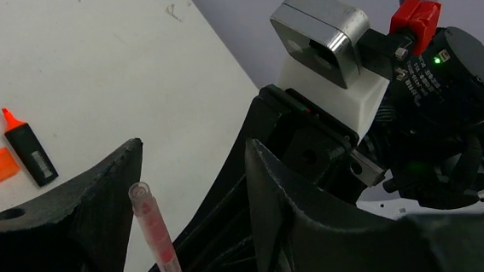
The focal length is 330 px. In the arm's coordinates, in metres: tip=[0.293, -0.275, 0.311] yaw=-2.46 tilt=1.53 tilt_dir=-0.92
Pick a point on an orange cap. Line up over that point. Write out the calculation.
Orange cap: pixel (1, 165)
Where the gripper would land: (23, 258)
Gap right in the picture ≈ -0.052 m
Gap up in the picture ≈ 0.082 m
Picture right, in the arm's axes = (cos(yaw), sin(yaw)) = (cos(-2.46), sin(-2.46)) = (-0.777, -0.630)
Picture up, in the arm's axes = (-sin(yaw), cos(yaw)) = (0.630, -0.777)
Move = gap right * picture right + gap up * picture up = -0.052 * (-0.777, -0.630) + 0.082 * (0.630, -0.777) = (0.092, -0.031) m
Target = tip + move = (0.293, -0.275) + (0.092, -0.031) = (0.385, -0.306) m
Distance to move = sqrt(0.092^2 + (-0.031)^2) = 0.097 m
Lined up before moving (within 0.02 m)? 0.097 >= 0.02, so no
